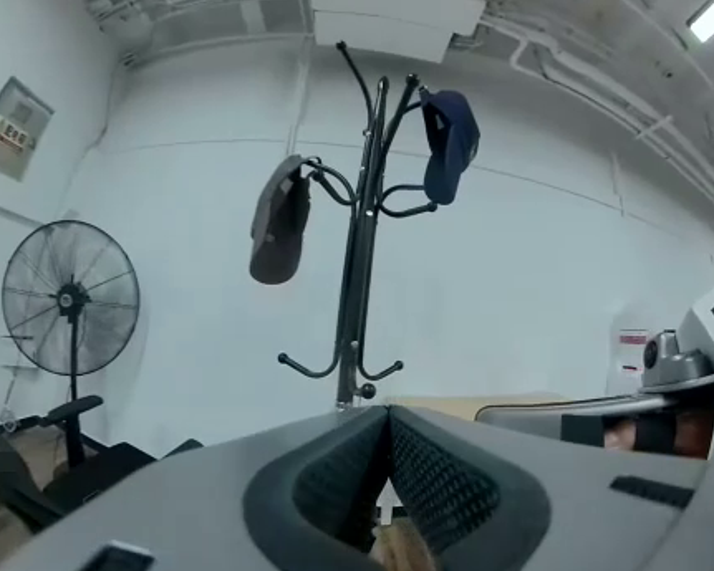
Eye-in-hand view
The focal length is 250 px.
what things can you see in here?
a coat rack, two caps, a black fan, a framed sign, ceiling pipes and gripper jaws

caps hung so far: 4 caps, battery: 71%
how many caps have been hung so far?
4 caps

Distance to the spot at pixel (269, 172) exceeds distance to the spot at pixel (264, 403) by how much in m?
0.23

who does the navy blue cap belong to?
can't tell from the photo

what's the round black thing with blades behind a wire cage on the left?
a fan

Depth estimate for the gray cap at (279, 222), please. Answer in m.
0.58

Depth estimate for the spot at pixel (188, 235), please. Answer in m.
1.38

